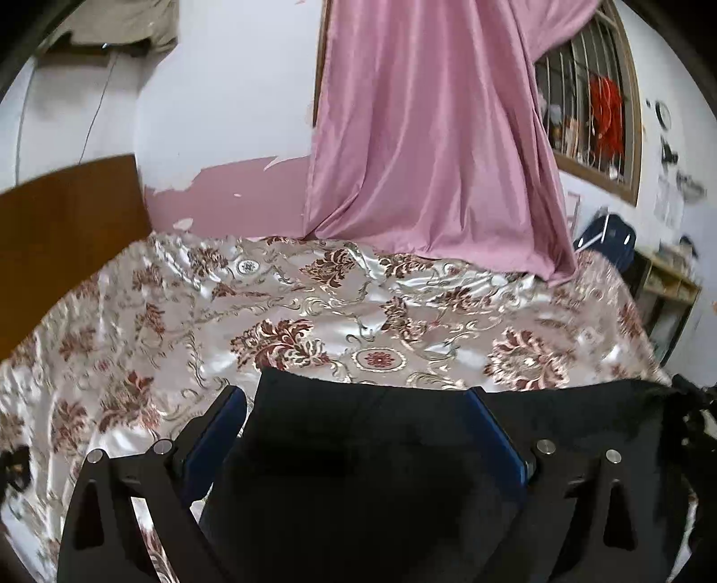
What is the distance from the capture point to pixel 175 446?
0.07m

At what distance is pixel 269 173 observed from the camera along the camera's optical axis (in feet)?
3.19

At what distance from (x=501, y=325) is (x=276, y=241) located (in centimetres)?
71.4

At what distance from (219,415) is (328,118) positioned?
929 millimetres

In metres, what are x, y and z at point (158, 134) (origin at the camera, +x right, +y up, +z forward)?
(-0.923, 0.842, 0.852)

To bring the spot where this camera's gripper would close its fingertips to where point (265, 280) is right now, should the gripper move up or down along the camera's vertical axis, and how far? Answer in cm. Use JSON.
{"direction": "up", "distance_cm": 12.5}

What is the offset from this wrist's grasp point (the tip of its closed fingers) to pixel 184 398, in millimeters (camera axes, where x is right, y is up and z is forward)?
(-248, -90, 207)

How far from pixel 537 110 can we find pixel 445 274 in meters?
0.72

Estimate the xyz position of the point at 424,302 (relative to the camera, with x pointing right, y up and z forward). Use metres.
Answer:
(0.181, 0.027, 0.698)

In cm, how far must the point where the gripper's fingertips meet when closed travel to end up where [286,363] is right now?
27.7

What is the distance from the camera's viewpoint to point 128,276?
743mm

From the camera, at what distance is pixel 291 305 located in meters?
0.51

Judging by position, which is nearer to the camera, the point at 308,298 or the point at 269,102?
the point at 308,298

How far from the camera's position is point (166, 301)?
0.64 meters

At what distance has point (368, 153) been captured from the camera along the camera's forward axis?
861 mm

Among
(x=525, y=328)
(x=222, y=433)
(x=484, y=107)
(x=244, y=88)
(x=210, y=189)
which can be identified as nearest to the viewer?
(x=222, y=433)

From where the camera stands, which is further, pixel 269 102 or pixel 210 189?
pixel 210 189

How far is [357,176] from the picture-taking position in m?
0.91

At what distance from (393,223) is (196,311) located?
2.494 ft

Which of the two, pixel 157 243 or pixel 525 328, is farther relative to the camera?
pixel 157 243

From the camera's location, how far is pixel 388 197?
3.067ft

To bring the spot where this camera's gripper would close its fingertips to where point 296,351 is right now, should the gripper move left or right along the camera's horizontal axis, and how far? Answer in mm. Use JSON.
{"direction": "left", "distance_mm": 85}

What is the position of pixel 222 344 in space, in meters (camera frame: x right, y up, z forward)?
(-0.219, -0.052, 0.423)

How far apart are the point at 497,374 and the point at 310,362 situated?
0.958 feet

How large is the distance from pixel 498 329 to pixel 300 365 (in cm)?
35.6

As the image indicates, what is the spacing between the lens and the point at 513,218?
87.0cm

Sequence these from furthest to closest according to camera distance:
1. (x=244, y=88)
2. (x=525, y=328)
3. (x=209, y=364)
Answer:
(x=244, y=88)
(x=525, y=328)
(x=209, y=364)
